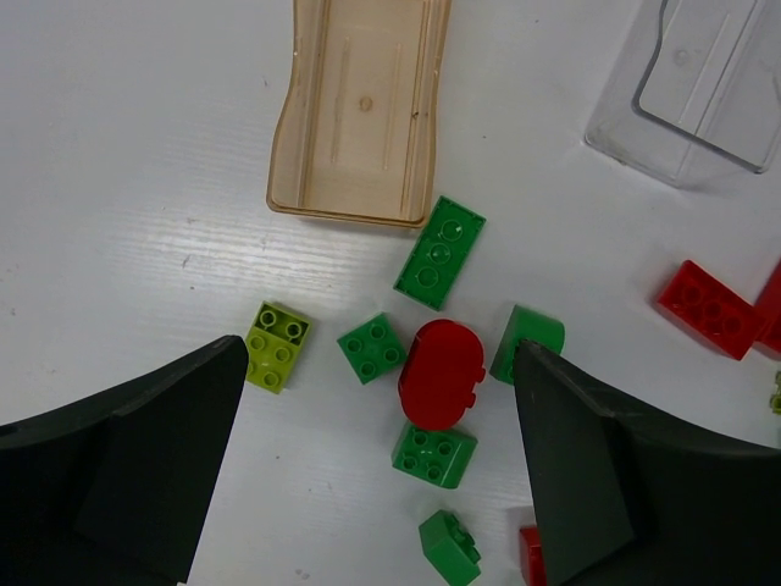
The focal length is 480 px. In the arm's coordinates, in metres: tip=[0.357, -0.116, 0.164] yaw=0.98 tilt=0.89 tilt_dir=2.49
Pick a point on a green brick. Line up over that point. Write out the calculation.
Green brick: pixel (446, 241)
Spot straight below the gripper: (365, 327)
Gap right in the picture ≈ 0.049 m
Gap up in the picture ≈ 0.052 m
Picture right, in the arm's axes = (cos(yaw), sin(yaw)) = (cos(0.98), sin(0.98)) = (0.557, 0.830)
Picture up, in the arm's axes = (-sin(yaw), cos(yaw)) = (-0.830, 0.557)
Move = gap right * picture right + gap up * picture up = 0.049 * (0.557, 0.830) + 0.052 * (-0.830, 0.557) = (-0.016, 0.070) m
Target = tip + move = (0.357, -0.116) + (-0.016, 0.070) = (0.341, -0.046) m
Distance to move = sqrt((-0.016)^2 + 0.070^2) = 0.072 m
Lined up before moving (within 0.02 m)? 0.072 >= 0.02, so no
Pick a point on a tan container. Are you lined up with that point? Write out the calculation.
Tan container: pixel (354, 158)
Spot straight below the gripper: (365, 327)
Gap right in the picture ≈ -0.007 m
Gap up in the picture ≈ 0.104 m
Picture right, in the arm's axes = (cos(yaw), sin(yaw)) = (cos(0.98), sin(0.98)) = (0.557, 0.830)
Picture up, in the arm's axes = (-sin(yaw), cos(yaw)) = (-0.830, 0.557)
Move = gap right * picture right + gap up * picture up = -0.007 * (0.557, 0.830) + 0.104 * (-0.830, 0.557) = (-0.090, 0.052) m
Target = tip + move = (0.357, -0.116) + (-0.090, 0.052) = (0.267, -0.064) m
Distance to move = sqrt((-0.090)^2 + 0.052^2) = 0.104 m
Lined up (within 0.02 m)? 0.104 >= 0.02, so no
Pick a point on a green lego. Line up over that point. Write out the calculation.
Green lego: pixel (448, 543)
Spot straight below the gripper: (365, 327)
Gap right in the picture ≈ 0.048 m
Gap up in the picture ≈ -0.126 m
Picture right, in the arm's axes = (cos(yaw), sin(yaw)) = (cos(0.98), sin(0.98)) = (0.557, 0.830)
Picture up, in the arm's axes = (-sin(yaw), cos(yaw)) = (-0.830, 0.557)
Move = gap right * picture right + gap up * picture up = 0.048 * (0.557, 0.830) + (-0.126) * (-0.830, 0.557) = (0.131, -0.030) m
Target = tip + move = (0.357, -0.116) + (0.131, -0.030) = (0.488, -0.146) m
Distance to move = sqrt(0.131^2 + (-0.030)^2) = 0.134 m
Lined up before moving (within 0.02 m)? 0.134 >= 0.02, so no
